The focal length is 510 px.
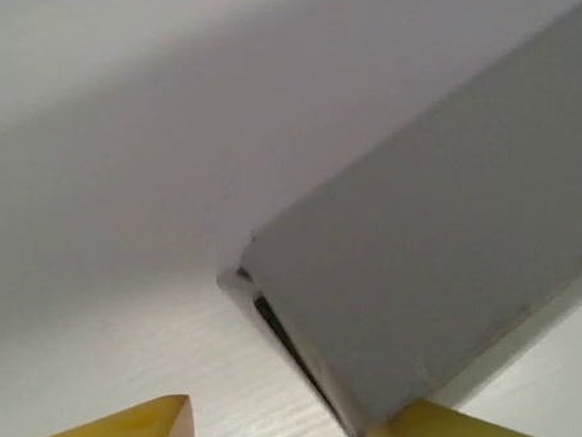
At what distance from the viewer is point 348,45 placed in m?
0.205

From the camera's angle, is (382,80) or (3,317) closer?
(3,317)

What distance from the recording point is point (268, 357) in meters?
0.192

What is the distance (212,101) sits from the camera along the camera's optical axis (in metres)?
0.191

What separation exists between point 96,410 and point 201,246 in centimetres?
7.0

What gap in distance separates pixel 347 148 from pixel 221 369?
0.322 feet

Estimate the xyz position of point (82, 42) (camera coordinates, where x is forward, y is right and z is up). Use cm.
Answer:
(18.0, -7.6, 6.4)

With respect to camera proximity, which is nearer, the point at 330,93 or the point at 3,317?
the point at 3,317

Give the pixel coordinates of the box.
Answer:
(472, 233)

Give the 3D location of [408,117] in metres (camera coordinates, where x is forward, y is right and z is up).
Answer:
(0.209, 0.047, 0.041)

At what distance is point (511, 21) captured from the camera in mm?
223

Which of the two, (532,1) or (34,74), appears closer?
(34,74)

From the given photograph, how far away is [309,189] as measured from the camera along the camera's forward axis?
199mm

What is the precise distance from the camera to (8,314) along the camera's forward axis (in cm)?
17.0

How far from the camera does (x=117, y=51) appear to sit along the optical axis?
7.20 inches

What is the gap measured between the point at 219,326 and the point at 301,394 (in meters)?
0.042

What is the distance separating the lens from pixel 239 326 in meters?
0.190
